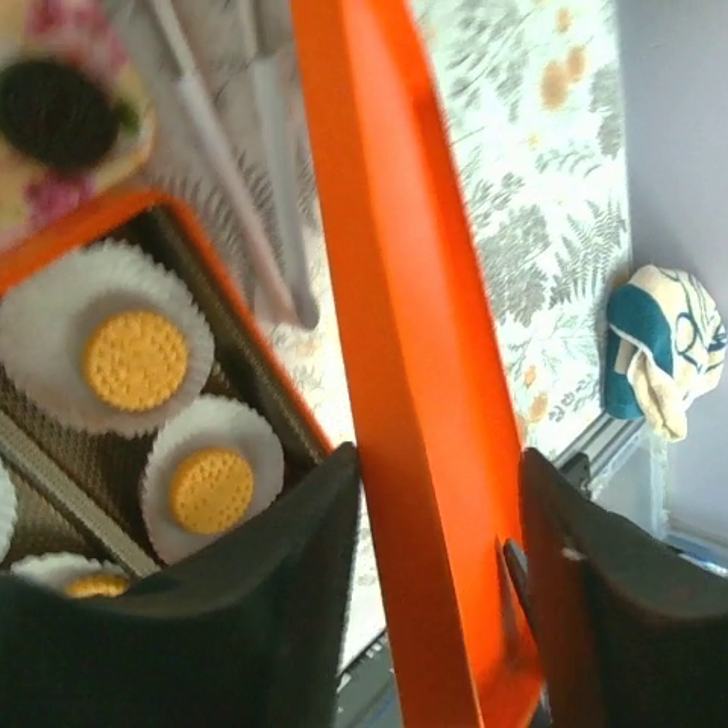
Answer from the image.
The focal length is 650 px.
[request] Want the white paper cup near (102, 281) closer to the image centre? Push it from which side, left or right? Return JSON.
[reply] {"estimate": "left"}
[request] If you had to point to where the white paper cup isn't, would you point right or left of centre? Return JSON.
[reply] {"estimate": "right"}
